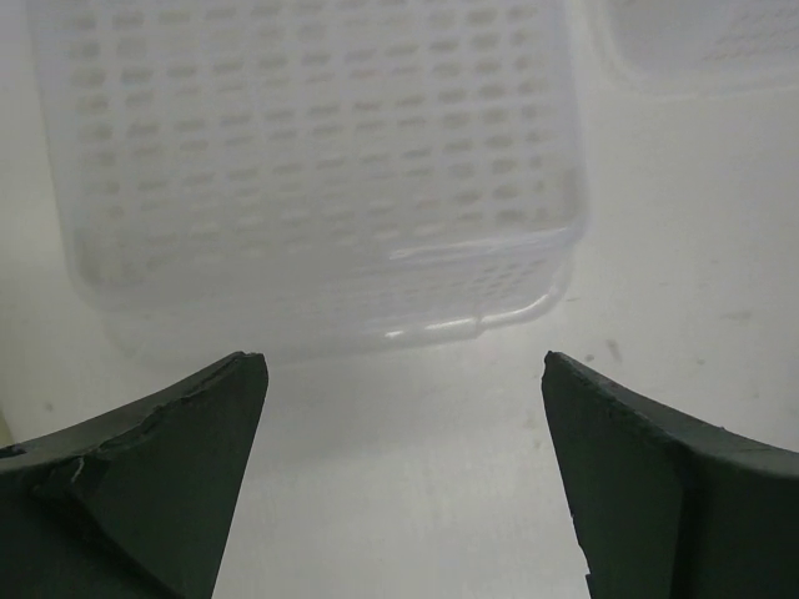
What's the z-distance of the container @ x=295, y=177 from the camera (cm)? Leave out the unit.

26.8

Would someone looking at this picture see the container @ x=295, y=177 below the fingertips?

no

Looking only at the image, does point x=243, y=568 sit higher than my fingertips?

no

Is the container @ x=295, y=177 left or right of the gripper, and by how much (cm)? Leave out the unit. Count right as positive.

-5.9

